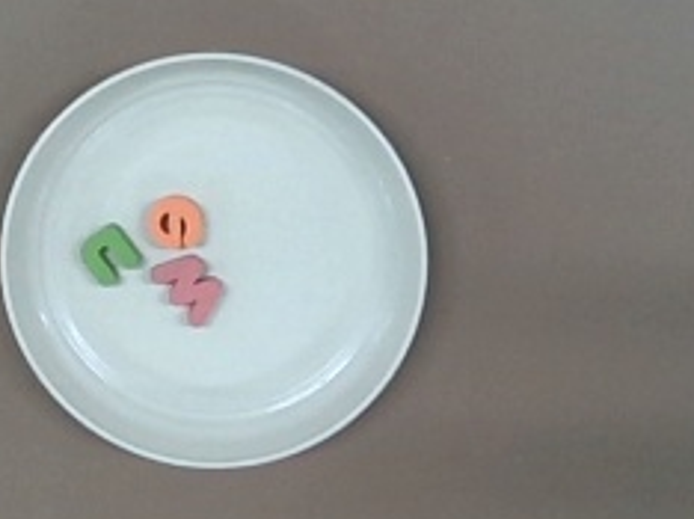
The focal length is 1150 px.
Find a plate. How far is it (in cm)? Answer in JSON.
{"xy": [312, 253], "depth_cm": 55.6}
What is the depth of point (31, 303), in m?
0.548
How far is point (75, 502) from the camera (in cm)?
58.7
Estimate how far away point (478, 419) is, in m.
0.581
